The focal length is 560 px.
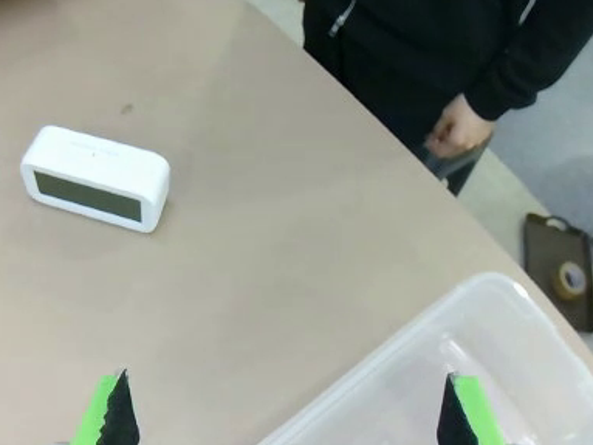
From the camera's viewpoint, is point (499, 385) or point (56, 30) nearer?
point (499, 385)

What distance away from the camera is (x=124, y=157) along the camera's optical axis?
492mm

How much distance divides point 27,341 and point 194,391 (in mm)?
159

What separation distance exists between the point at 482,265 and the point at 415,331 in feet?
0.70

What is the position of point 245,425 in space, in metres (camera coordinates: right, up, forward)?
(-0.043, -0.177, 0.469)

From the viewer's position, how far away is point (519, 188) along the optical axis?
188.0cm

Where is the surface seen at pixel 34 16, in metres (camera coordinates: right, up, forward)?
(-0.340, 0.273, 0.651)

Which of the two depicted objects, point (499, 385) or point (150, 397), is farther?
point (499, 385)

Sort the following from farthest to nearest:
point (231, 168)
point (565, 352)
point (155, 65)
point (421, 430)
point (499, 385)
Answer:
point (155, 65), point (231, 168), point (499, 385), point (421, 430), point (565, 352)

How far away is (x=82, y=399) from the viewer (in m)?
0.45

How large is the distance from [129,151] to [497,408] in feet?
1.43

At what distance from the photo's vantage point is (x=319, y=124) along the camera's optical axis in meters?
0.65

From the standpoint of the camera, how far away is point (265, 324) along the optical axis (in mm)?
518

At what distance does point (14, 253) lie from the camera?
49.7cm

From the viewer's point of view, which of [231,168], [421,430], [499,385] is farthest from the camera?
[231,168]

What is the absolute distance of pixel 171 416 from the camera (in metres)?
0.46

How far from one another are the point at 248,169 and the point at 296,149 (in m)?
0.06

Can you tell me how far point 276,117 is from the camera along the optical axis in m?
0.64

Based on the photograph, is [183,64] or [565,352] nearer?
[565,352]

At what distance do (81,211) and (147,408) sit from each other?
0.20 metres

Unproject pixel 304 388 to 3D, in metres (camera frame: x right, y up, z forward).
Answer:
(0.008, -0.150, 0.496)

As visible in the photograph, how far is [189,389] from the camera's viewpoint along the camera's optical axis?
0.47 metres

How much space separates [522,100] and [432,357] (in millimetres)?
401
